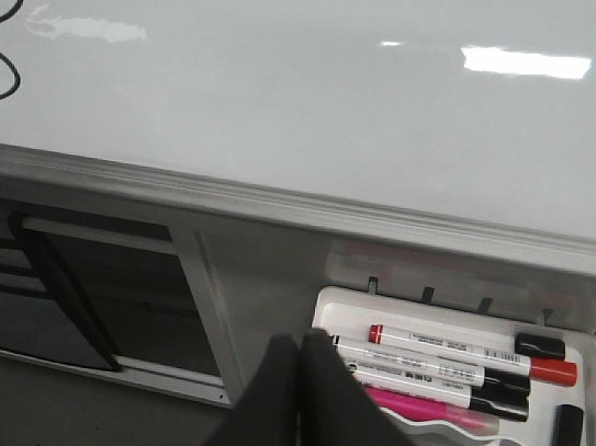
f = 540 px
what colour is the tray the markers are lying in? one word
White

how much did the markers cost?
Can't tell from the photo.

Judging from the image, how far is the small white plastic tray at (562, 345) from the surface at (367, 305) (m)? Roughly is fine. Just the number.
0.14

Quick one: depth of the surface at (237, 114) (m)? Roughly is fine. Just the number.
0.28

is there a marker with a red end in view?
Yes, there is one.

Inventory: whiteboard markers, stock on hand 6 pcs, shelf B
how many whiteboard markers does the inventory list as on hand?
6 pcs

